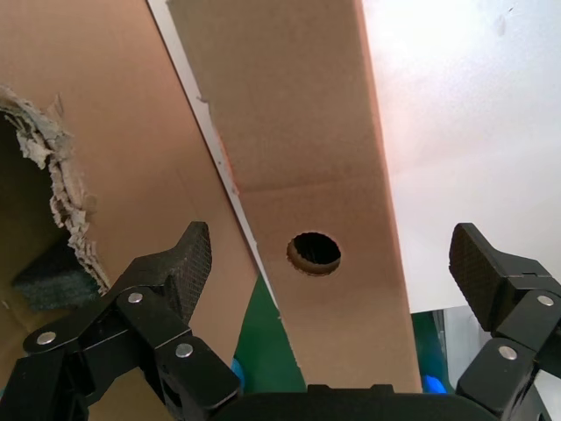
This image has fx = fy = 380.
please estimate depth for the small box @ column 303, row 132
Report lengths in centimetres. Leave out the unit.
12.4
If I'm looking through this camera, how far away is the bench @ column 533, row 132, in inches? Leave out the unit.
13.7
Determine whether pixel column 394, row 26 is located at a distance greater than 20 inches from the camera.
no
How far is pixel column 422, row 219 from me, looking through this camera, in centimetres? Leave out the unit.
42.0
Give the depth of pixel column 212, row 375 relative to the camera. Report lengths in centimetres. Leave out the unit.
8.1
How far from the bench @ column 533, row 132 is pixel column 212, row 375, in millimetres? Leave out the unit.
387
